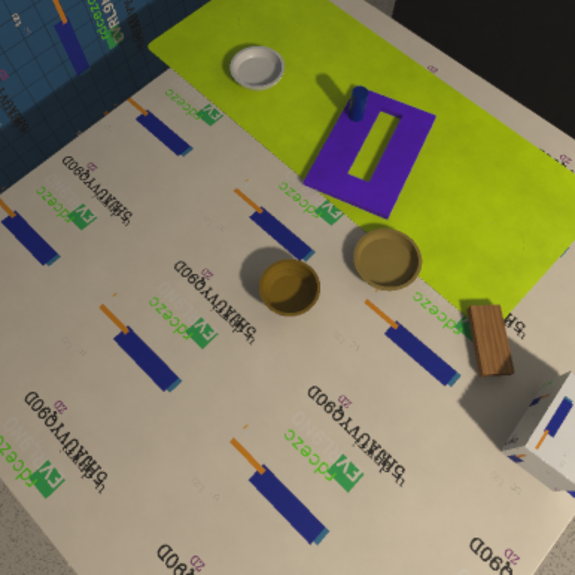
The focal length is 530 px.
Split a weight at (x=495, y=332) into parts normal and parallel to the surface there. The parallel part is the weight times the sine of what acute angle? 0°.
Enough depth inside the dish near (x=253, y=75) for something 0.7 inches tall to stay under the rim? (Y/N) N.
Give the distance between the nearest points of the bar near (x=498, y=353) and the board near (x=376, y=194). 5.7 inches.
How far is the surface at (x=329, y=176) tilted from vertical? 90°.
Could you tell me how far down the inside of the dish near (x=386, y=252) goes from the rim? 0.4 inches.
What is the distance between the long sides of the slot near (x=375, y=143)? 1.2 inches.
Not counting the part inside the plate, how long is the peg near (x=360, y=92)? 1.7 inches.
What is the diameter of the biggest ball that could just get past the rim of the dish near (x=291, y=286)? 2.5 inches.
